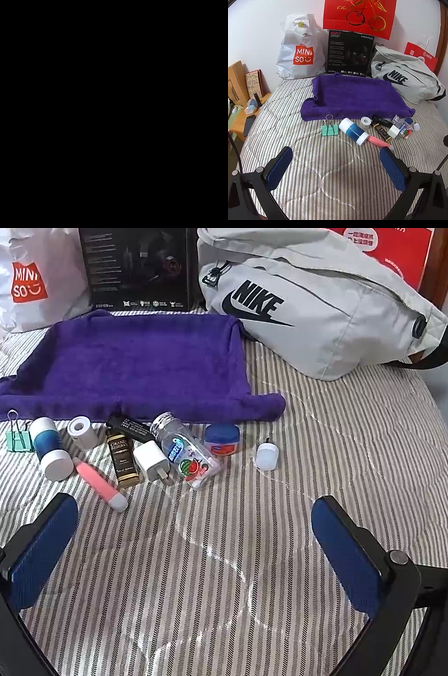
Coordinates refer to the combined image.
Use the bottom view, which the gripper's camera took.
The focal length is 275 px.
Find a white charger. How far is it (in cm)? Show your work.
Pixel: (152, 461)
Edges: (142, 445), (164, 480)
Apparent size = sqrt((164 - 142)**2 + (480 - 445)**2) = 41 px
Actual size ~ 4.3 cm
Distance from the camera = focal length * actual size / apparent size = 275 * 4.3 / 41 = 28.8 cm
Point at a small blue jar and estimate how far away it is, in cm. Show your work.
Pixel: (222, 438)
Edges: (203, 440), (240, 440)
Apparent size = 240 - 203 = 37 px
Actual size ~ 3.7 cm
Distance from the camera = focal length * actual size / apparent size = 275 * 3.7 / 37 = 27.5 cm
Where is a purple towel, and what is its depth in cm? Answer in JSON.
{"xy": [136, 364], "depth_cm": 40.1}
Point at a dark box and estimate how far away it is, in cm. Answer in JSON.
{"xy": [125, 460], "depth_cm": 28.4}
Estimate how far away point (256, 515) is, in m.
0.248
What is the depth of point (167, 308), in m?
0.522
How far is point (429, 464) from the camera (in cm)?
27.2
